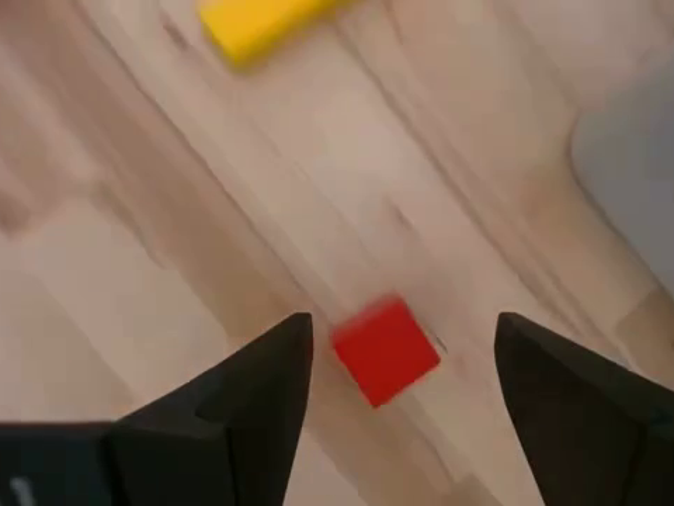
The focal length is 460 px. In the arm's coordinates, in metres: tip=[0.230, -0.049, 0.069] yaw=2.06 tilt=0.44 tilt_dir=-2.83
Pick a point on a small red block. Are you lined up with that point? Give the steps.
Small red block: pixel (386, 349)
Where the gripper would land: (377, 318)
Offset right in the picture ≈ 0.004 m
Offset up in the picture ≈ -0.012 m
Picture right, in the arm's axes = (cos(yaw), sin(yaw)) = (cos(2.06), sin(2.06)) = (-0.470, 0.883)
Picture up, in the arm's axes = (-sin(yaw), cos(yaw)) = (-0.883, -0.470)
Move = offset right × picture right + offset up × picture up = 0.004 × (-0.470, 0.883) + (-0.012) × (-0.883, -0.470) = (0.009, 0.009) m
Target = tip + move = (0.230, -0.049) + (0.009, 0.009) = (0.239, -0.040) m
Length of the move = √(0.009² + 0.009²) = 0.013 m
Lined up (within 0.02 m)? 0.013 < 0.02, so yes
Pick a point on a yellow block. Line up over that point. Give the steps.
Yellow block: pixel (267, 24)
Where the gripper would land: (377, 318)
Offset right in the picture ≈ -0.043 m
Offset up in the picture ≈ 0.111 m
Picture right, in the arm's axes = (cos(yaw), sin(yaw)) = (cos(2.06), sin(2.06)) = (-0.470, 0.883)
Picture up, in the arm's axes = (-sin(yaw), cos(yaw)) = (-0.883, -0.470)
Move = offset right × picture right + offset up × picture up = -0.043 × (-0.470, 0.883) + 0.111 × (-0.883, -0.470) = (-0.078, -0.090) m
Target = tip + move = (0.230, -0.049) + (-0.078, -0.090) = (0.152, -0.139) m
Length of the move = √((-0.078)² + (-0.090)²) = 0.119 m
Lined up before moving (within 0.02 m)? 0.119 ≥ 0.02, so no
